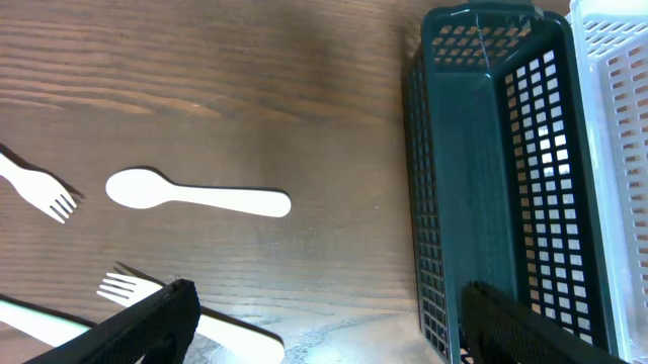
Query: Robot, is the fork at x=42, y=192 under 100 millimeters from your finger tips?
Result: No
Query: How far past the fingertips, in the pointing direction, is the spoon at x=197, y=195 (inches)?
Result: 7.4 inches
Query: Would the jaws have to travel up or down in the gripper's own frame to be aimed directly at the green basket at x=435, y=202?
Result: Down
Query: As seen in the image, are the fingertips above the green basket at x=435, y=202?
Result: No
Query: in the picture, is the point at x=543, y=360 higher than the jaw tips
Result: No
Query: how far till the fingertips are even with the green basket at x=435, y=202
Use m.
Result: 0.135 meters
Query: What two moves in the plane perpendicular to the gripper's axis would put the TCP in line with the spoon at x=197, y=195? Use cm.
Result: 11.5 centimeters left; 6.8 centimeters down
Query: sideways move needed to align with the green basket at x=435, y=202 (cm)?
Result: 7.9 centimeters right
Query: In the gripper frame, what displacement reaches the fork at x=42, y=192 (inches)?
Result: 9.5 inches left; 2.2 inches down; 6.8 inches forward
